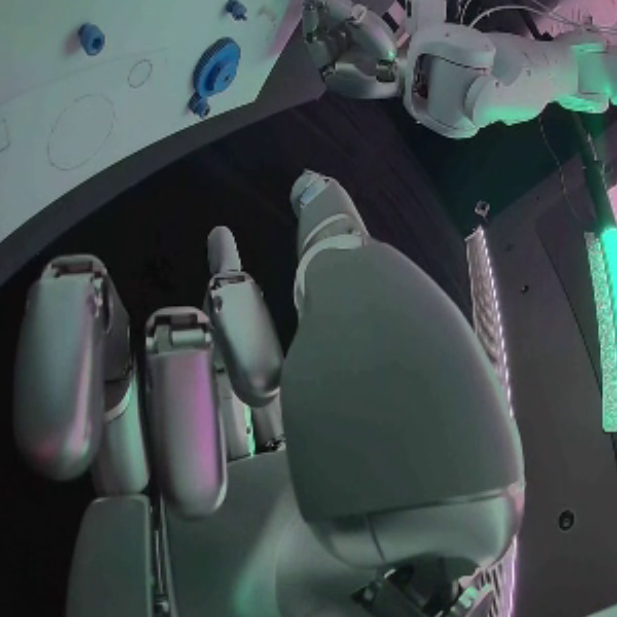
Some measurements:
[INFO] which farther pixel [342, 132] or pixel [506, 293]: pixel [506, 293]
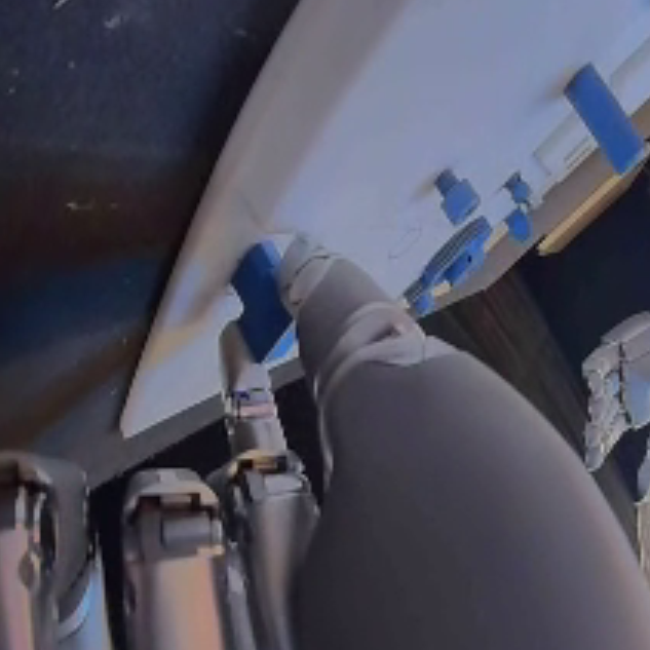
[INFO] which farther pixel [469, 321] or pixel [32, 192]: pixel [469, 321]
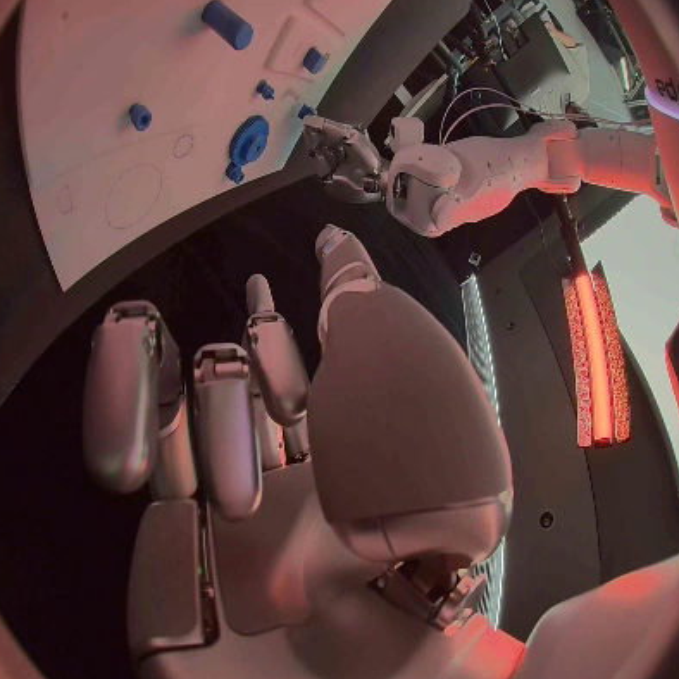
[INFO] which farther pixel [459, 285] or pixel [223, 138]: pixel [459, 285]
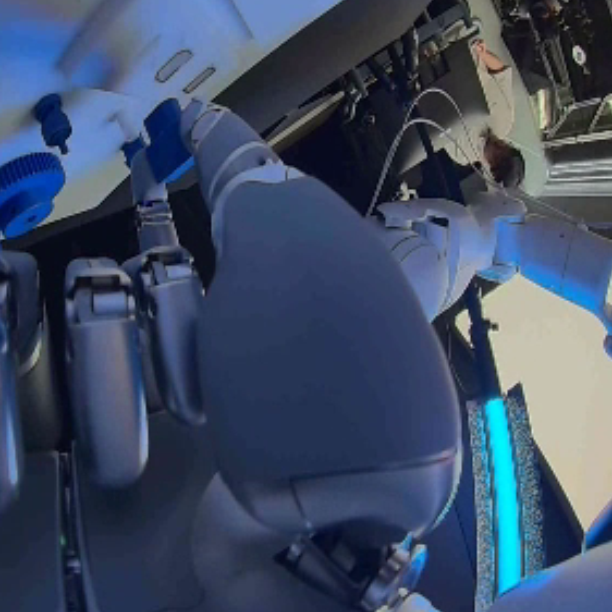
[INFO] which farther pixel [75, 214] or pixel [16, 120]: pixel [75, 214]
